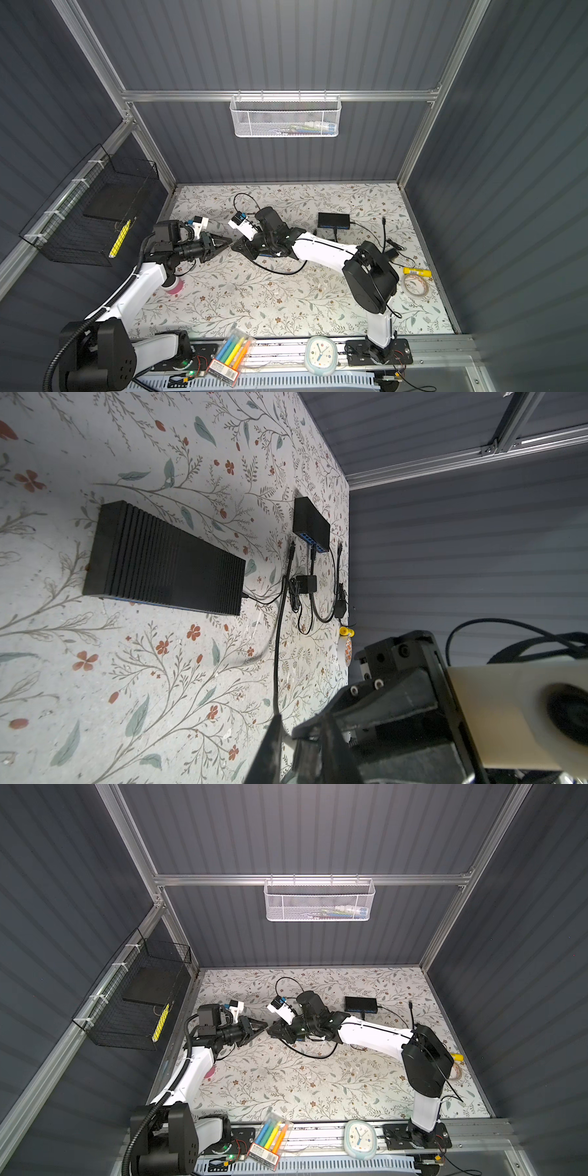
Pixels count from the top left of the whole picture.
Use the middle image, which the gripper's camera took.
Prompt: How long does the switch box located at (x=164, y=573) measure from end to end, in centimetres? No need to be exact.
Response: Approx. 14 centimetres.

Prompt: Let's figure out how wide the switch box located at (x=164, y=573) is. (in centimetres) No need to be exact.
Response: Approx. 7 centimetres.

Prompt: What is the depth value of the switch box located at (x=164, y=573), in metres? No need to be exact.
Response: Approx. 0.20 metres.

